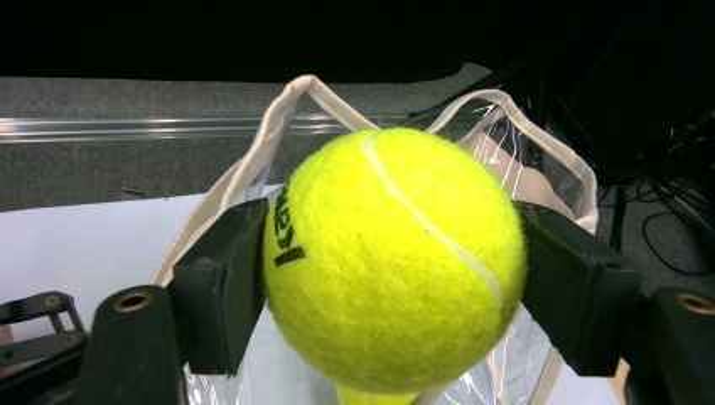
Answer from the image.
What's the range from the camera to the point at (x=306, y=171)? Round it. Close to 8cm.
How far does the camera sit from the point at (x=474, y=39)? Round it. The point at (x=474, y=39) sits about 131cm away.
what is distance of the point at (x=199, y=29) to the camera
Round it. Somewhere near 104cm.
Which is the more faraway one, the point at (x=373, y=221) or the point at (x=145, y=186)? The point at (x=145, y=186) is deeper.
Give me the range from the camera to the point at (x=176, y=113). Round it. Maybe 121cm.
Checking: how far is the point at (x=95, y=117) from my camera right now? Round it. Estimated at 114cm.
